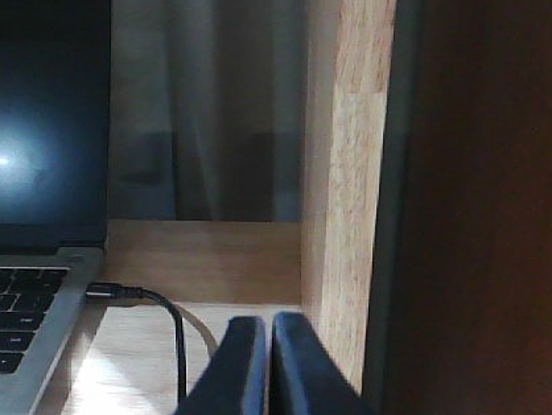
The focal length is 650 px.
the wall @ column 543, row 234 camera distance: 43.0 centimetres
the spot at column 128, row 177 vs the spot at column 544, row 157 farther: The spot at column 128, row 177
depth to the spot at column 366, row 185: 24.4 centimetres
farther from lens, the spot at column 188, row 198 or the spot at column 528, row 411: The spot at column 188, row 198
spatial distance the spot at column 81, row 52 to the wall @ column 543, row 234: 35.4 centimetres
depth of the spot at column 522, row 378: 46.6 centimetres
